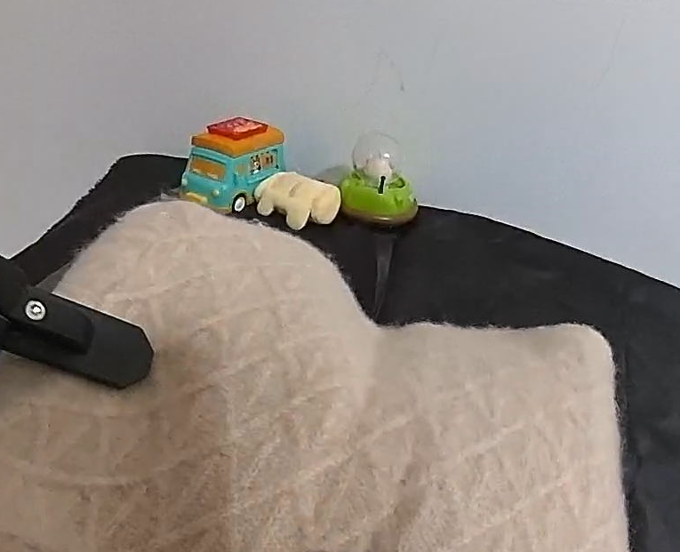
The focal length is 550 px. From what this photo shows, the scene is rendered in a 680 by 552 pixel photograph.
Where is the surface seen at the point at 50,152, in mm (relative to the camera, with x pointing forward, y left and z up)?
(540, 304, 153)

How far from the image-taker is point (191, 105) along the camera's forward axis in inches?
18.91

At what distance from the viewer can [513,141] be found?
422 millimetres

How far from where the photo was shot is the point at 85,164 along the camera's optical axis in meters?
0.539

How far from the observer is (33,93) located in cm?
50.3

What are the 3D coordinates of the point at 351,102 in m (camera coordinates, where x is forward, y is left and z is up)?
(0.444, -0.015, 0.145)

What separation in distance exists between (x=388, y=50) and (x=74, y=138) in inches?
13.04

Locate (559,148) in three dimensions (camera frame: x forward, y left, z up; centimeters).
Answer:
(41.3, -17.7, 10.9)

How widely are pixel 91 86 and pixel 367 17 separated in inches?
10.83

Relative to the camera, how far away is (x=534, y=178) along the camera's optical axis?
43.1cm

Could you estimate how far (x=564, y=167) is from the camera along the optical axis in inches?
16.49

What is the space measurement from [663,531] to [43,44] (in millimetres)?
641

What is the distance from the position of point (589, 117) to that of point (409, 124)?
14.7 centimetres

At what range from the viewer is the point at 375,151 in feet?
1.505

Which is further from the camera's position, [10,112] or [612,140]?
[10,112]

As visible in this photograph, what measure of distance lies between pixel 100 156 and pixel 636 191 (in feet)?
1.646

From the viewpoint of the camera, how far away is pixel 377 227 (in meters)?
0.443

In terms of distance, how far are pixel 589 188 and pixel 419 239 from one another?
6.04 inches

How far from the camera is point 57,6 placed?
1.464 feet
